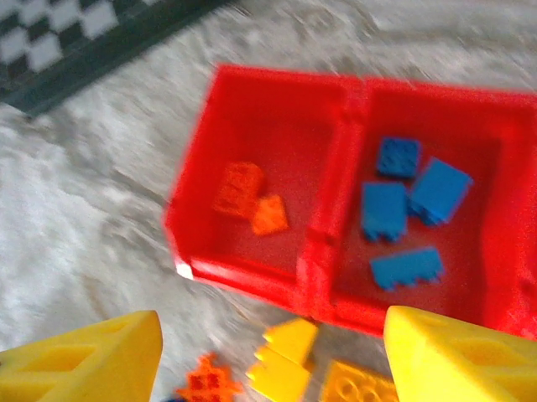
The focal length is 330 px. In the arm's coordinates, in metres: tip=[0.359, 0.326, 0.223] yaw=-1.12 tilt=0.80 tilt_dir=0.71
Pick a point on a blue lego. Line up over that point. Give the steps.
Blue lego: at (404, 268)
Where the gripper would land: (328, 315)
Offset right in the picture ≈ 0.056 m
Offset up in the picture ≈ 0.032 m
Picture right, in the arm's axes = (cos(yaw), sin(yaw)) = (cos(-1.12), sin(-1.12)) = (0.436, -0.900)
Picture up, in the arm's axes = (-sin(yaw), cos(yaw)) = (0.900, 0.436)
Move = offset right * picture right + offset up * picture up = 0.056 * (0.436, -0.900) + 0.032 * (0.900, 0.436) = (0.053, -0.036) m
Target = tip + move = (0.359, 0.326) + (0.053, -0.036) = (0.412, 0.290) m
Distance to move = sqrt(0.053^2 + (-0.036)^2) = 0.064 m
Lined up already (within 0.02 m)? 0.064 >= 0.02, so no
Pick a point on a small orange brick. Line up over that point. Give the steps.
Small orange brick: at (269, 219)
Where the gripper would land: (328, 315)
Offset right in the picture ≈ -0.050 m
Offset up in the picture ≈ 0.083 m
Picture right, in the arm's axes = (cos(yaw), sin(yaw)) = (cos(-1.12), sin(-1.12)) = (0.436, -0.900)
Picture up, in the arm's axes = (-sin(yaw), cos(yaw)) = (0.900, 0.436)
Move = offset right * picture right + offset up * picture up = -0.050 * (0.436, -0.900) + 0.083 * (0.900, 0.436) = (0.053, 0.081) m
Target = tip + move = (0.359, 0.326) + (0.053, 0.081) = (0.412, 0.407) m
Distance to move = sqrt(0.053^2 + 0.081^2) = 0.097 m
Lined up already (within 0.02 m)? 0.097 >= 0.02, so no
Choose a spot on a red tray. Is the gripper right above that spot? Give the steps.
Red tray: at (312, 129)
Where the gripper would land: (328, 315)
Offset right in the picture ≈ -0.005 m
Offset up in the picture ≈ 0.170 m
Picture right, in the arm's axes = (cos(yaw), sin(yaw)) = (cos(-1.12), sin(-1.12)) = (0.436, -0.900)
Picture up, in the arm's axes = (-sin(yaw), cos(yaw)) = (0.900, 0.436)
Move = offset right * picture right + offset up * picture up = -0.005 * (0.436, -0.900) + 0.170 * (0.900, 0.436) = (0.151, 0.079) m
Target = tip + move = (0.359, 0.326) + (0.151, 0.079) = (0.510, 0.405) m
Distance to move = sqrt(0.151^2 + 0.079^2) = 0.170 m
Lined up (within 0.02 m)? 0.170 >= 0.02, so no
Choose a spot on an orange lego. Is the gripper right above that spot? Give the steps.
Orange lego: at (243, 176)
Where the gripper would land: (328, 315)
Offset right in the picture ≈ -0.069 m
Offset up in the picture ≈ 0.121 m
Picture right, in the arm's axes = (cos(yaw), sin(yaw)) = (cos(-1.12), sin(-1.12)) = (0.436, -0.900)
Picture up, in the arm's axes = (-sin(yaw), cos(yaw)) = (0.900, 0.436)
Move = offset right * picture right + offset up * picture up = -0.069 * (0.436, -0.900) + 0.121 * (0.900, 0.436) = (0.079, 0.115) m
Target = tip + move = (0.359, 0.326) + (0.079, 0.115) = (0.438, 0.441) m
Distance to move = sqrt(0.079^2 + 0.115^2) = 0.140 m
Lined up (within 0.02 m)? 0.140 >= 0.02, so no
